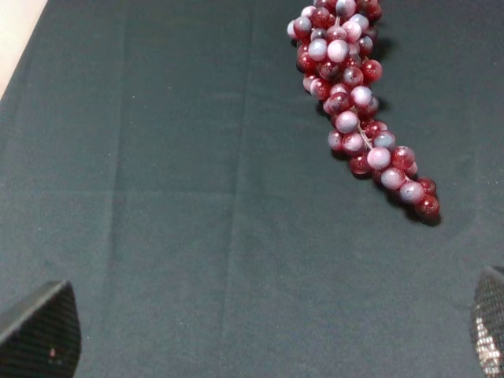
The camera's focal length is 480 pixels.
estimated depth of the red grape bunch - 42.8 centimetres
